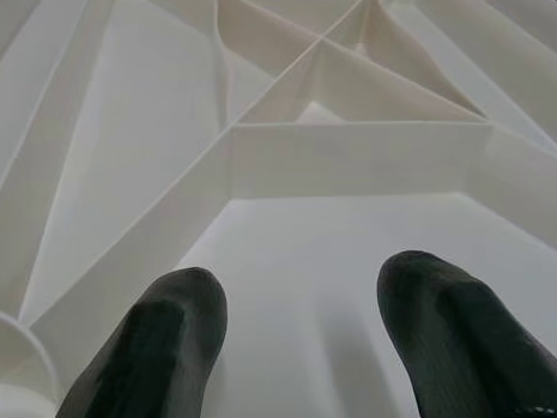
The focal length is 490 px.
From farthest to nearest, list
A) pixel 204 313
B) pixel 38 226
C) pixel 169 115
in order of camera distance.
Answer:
pixel 169 115 > pixel 38 226 > pixel 204 313

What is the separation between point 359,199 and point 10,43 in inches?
7.03

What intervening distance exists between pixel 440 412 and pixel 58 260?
0.367 feet

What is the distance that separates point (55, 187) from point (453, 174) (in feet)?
0.474

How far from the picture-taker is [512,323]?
70 mm

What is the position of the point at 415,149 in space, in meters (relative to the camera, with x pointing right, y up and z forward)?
(0.049, 0.021, 0.175)

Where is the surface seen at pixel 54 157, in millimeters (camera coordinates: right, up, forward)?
(-79, 18, 167)

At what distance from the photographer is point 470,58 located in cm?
29.0

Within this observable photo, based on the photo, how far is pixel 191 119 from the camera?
0.662 ft

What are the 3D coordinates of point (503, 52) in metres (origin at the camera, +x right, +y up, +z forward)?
(0.121, 0.085, 0.266)

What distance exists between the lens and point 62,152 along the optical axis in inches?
6.90

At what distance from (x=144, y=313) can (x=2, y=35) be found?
8.08 inches

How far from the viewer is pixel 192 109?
0.678 ft

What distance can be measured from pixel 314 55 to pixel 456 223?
0.299 feet

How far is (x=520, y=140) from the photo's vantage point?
0.174m

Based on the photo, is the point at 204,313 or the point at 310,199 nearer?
the point at 204,313

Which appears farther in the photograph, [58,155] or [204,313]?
[58,155]

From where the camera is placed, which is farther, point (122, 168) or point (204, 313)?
point (122, 168)

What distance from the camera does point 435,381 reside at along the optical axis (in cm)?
7.9

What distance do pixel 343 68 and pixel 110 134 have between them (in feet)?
0.331

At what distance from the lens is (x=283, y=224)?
16.6 cm

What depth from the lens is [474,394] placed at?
2.59 inches

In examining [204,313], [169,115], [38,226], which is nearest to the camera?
[204,313]
